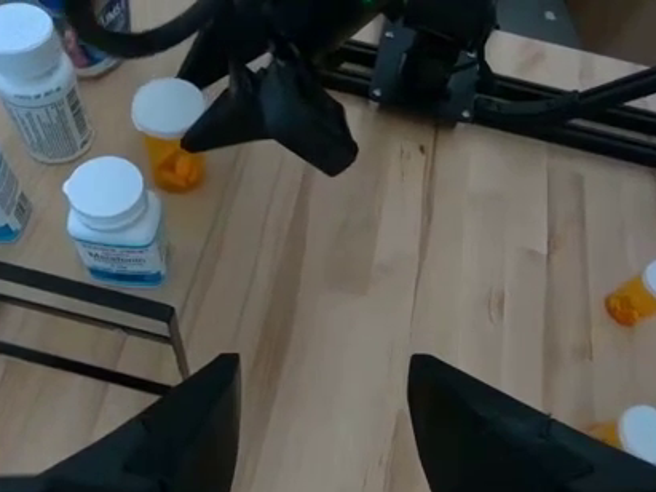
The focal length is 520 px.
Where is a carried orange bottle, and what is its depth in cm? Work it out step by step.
Position in the image: (166, 109)
Opposite edges: (166, 190), (169, 78)
Apparent size = √((169 − 166)² + (190 − 78)²) = 112 px
True size ≈ 7.5 cm
Distance = focal length × true size ÷ apparent size = 520 × 7.5 ÷ 112 = 34.8 cm
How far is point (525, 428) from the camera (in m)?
0.072
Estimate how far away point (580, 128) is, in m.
0.630
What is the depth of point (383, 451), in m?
0.452
